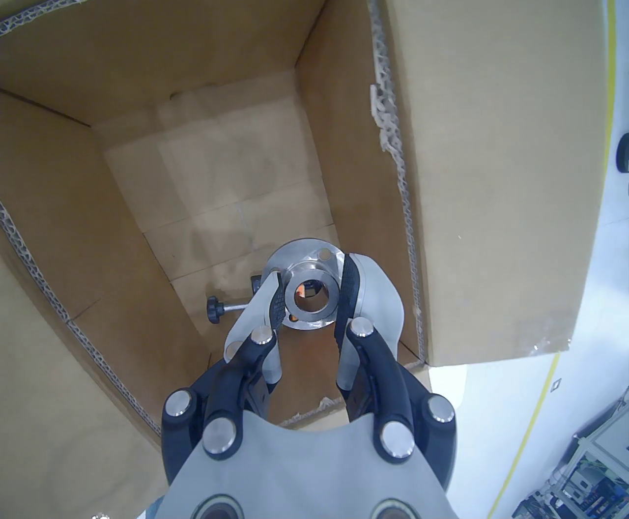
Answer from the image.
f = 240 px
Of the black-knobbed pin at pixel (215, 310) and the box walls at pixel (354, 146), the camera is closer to the box walls.
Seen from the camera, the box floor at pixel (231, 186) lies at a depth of 27.6 cm.
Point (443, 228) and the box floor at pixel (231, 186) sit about 22.7 cm from each other.
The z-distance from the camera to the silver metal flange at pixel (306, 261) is 12.6 cm.
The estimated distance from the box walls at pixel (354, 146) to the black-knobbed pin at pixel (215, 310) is 23.5 cm.
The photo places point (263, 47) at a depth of 19.6 cm.
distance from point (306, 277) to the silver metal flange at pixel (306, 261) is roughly 0.9 cm
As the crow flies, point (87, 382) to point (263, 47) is 28.5 cm.
